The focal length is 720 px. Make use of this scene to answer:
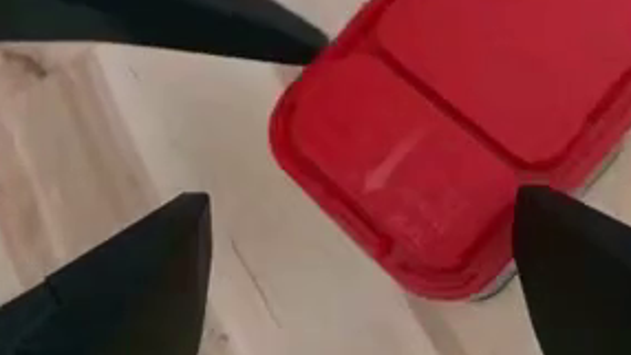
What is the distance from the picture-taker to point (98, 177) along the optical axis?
0.22 meters

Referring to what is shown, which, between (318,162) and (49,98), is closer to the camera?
(318,162)

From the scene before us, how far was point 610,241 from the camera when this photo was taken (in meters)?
0.09

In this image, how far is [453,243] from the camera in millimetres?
111

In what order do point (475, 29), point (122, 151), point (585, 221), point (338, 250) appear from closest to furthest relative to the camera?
point (585, 221) → point (475, 29) → point (338, 250) → point (122, 151)

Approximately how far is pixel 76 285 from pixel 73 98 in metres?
0.17

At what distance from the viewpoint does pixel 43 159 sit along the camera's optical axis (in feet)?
0.75

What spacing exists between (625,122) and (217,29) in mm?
68

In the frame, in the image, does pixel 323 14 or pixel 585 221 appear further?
pixel 323 14

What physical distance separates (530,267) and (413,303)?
8.7 cm

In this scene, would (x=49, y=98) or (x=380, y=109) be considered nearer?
(x=380, y=109)

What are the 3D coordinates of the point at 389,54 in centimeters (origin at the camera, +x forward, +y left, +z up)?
(11.9, -1.2, 2.1)

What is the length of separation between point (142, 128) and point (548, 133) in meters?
0.14

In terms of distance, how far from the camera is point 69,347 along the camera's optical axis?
0.06 metres

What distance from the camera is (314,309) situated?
0.652 feet

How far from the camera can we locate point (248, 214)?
0.21 meters

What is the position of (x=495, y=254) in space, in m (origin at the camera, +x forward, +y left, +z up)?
(0.111, -0.027, -0.012)

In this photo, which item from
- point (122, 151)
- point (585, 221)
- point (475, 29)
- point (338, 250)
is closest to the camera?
point (585, 221)

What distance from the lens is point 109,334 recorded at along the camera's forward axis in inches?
2.67

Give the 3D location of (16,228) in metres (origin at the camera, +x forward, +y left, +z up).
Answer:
(0.228, 0.095, -0.016)

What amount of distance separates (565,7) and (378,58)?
31mm

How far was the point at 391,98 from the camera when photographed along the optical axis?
11.8cm
